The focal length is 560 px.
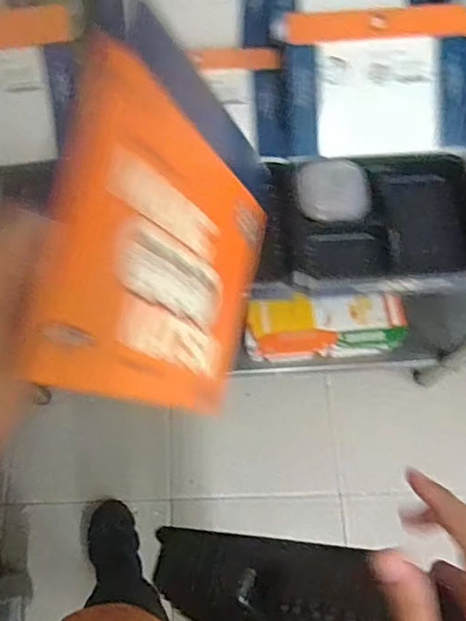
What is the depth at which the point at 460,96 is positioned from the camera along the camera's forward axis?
0.688 m

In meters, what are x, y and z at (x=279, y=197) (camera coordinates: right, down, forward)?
(0.055, -0.136, 0.675)

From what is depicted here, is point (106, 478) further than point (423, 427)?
No

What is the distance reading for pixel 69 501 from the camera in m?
1.260

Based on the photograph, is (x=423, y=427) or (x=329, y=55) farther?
(x=423, y=427)

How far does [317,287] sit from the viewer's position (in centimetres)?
65.2

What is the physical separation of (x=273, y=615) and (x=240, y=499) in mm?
242

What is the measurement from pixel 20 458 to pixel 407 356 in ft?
2.956

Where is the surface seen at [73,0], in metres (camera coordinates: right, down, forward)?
(-0.207, -0.401, 0.700)

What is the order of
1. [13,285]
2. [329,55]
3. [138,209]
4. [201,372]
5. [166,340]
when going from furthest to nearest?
[329,55]
[201,372]
[166,340]
[138,209]
[13,285]

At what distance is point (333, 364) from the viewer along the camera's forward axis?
1.235 meters

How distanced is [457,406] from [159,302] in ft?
4.171

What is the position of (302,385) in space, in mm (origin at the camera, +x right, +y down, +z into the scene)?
(166, 181, 1374)

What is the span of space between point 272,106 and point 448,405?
3.291 feet

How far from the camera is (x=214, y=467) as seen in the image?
132.1cm

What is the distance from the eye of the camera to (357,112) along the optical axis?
69.6 cm

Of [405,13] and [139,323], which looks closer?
[139,323]

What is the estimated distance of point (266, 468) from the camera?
1347mm

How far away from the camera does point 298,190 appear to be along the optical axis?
676mm

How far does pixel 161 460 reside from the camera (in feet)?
4.235

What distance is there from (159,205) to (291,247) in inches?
14.80

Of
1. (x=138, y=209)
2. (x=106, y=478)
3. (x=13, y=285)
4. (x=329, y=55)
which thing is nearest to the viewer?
(x=13, y=285)
